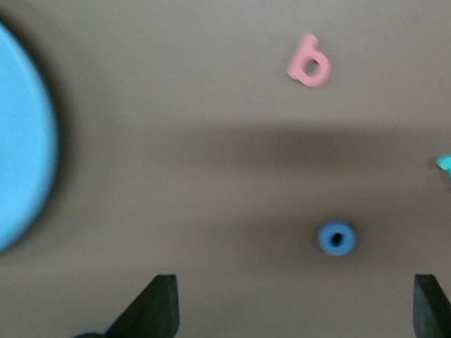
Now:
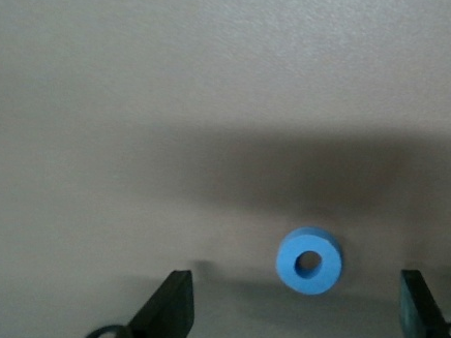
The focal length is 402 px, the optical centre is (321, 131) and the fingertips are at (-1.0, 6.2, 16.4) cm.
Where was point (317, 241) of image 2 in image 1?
[341, 227]
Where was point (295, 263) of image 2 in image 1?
[328, 239]
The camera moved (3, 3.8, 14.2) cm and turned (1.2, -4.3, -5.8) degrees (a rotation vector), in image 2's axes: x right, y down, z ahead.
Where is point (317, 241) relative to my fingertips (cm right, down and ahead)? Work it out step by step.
Same point in image 1: (341, 227)
Lens distortion: small
Without the rotation = (341, 227) rotated by (-1.2, 4.3, 5.8) degrees = (361, 240)
Parallax in x = 361 - 317 = 44 px
Pixels from centre = 361 - 321 = 40 px
Depth = (focal length × move right - pixels from centre × move ahead) / parallax = (402 × 3 - 40 × 14.2) / 44 = (1206 - 568) / 44 = 638 / 44 = 14.5 cm
Right of the camera = (x - centre x) × depth / focal length = (317 - 321) × 14.5 / 402 = -0.1 cm
Down from the camera = (y - centre y) × depth / focal length = (241 - 131) × 14.5 / 402 = 4.0 cm
From the fingertips = (right, down, depth) - fingertips = (-0.1, 4.0, 14.5) - (-1.0, 6.2, 16.4) = (0.9, -2.2, -1.9) cm
If I closed now, would that point be between the fingertips? no
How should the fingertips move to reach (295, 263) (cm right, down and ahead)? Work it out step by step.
Same point in image 1: (328, 239)
Lens distortion: small
Without the rotation = (328, 239) rotated by (-1.2, 4.3, 5.8) degrees = (347, 250)
Parallax in x = 347 - 295 = 52 px
Pixels from centre = 347 - 321 = 26 px
Depth = (focal length × move right - pixels from centre × move ahead) / parallax = (402 × 3 - 26 × 14.2) / 52 = (1206 - 369.2) / 52 = 836.8 / 52 = 16.1 cm
Right of the camera = (x - centre x) × depth / focal length = (295 - 321) × 16.1 / 402 = -1.0 cm
Down from the camera = (y - centre y) × depth / focal length = (263 - 131) × 16.1 / 402 = 5.3 cm
From the fingertips = (right, down, depth) - fingertips = (-1.0, 5.3, 16.1) - (-1.0, 6.2, 16.4) = (0.0, -0.9, -0.3) cm
If I closed now, would that point be between the fingertips? yes
